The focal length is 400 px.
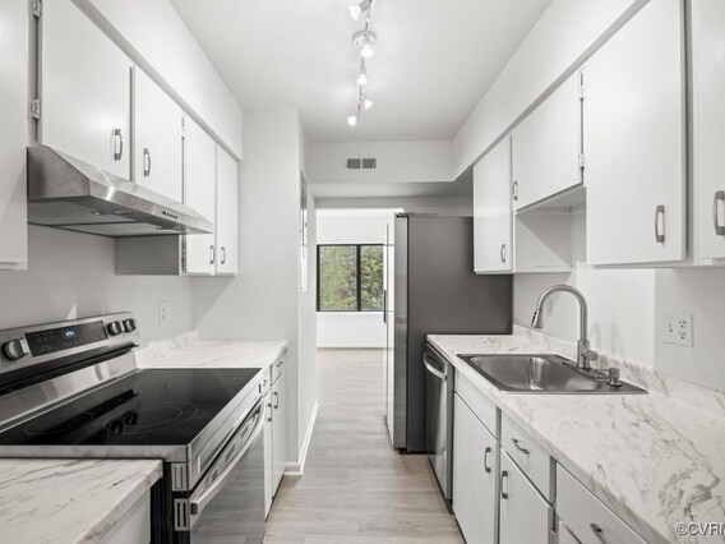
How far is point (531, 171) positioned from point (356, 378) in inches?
149

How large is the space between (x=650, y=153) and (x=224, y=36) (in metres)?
1.94

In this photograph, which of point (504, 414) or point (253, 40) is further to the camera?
point (253, 40)

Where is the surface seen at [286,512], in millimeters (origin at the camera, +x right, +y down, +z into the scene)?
(-439, 1382, 2274)

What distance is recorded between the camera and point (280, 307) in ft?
9.05

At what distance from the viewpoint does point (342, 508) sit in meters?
2.33

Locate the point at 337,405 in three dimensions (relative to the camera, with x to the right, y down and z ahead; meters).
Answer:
(-0.26, 1.38, 4.12)

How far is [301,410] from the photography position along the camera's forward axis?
9.53 ft

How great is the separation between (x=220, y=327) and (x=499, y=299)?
6.70ft

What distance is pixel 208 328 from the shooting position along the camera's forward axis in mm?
2736

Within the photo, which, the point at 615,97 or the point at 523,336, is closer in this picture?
the point at 615,97

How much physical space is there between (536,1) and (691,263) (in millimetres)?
1371

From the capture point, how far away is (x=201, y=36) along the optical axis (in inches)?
78.6

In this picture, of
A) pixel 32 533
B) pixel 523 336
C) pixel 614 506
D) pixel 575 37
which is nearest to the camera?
pixel 32 533

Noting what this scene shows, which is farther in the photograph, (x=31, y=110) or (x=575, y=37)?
(x=575, y=37)

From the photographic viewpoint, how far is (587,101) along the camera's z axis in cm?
156

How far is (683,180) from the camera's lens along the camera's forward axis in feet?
3.61

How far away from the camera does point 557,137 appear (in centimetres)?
180

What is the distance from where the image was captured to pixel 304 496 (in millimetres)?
2449

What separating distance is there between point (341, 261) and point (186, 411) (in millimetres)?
5858

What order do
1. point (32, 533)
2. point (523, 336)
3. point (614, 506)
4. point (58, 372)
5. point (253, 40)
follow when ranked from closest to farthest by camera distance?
point (32, 533), point (614, 506), point (58, 372), point (253, 40), point (523, 336)

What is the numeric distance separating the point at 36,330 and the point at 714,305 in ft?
7.35

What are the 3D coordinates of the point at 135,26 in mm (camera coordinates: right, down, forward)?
(-830, -899, 1426)
